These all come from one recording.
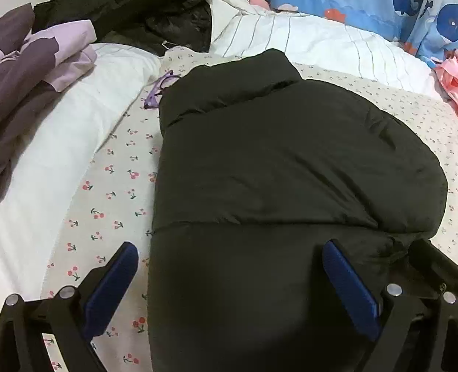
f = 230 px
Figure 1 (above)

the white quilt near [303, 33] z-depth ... 57.9 centimeters
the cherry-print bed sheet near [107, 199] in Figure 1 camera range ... 26.2 centimeters
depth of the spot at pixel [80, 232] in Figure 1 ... 22.7 centimeters
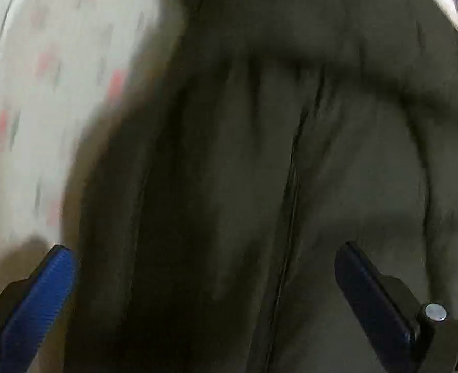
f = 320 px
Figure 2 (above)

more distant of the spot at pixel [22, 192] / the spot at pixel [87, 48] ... The spot at pixel [87, 48]
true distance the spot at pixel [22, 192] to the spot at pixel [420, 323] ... 15.4 centimeters
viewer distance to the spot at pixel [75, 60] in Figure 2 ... 14.0 centimeters
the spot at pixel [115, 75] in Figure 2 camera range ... 15.6 centimeters
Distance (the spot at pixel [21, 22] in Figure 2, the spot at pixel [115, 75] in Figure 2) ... 6.0 centimeters
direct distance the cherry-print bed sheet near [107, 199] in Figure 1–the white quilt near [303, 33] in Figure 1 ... 71.5 centimeters
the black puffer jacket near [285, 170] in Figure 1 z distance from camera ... 13.7 centimeters
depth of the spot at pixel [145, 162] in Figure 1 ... 30.7 centimeters
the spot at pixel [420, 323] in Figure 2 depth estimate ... 7.2 centimeters
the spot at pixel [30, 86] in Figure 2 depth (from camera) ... 12.0 centimeters
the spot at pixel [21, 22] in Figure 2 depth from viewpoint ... 11.2 centimeters
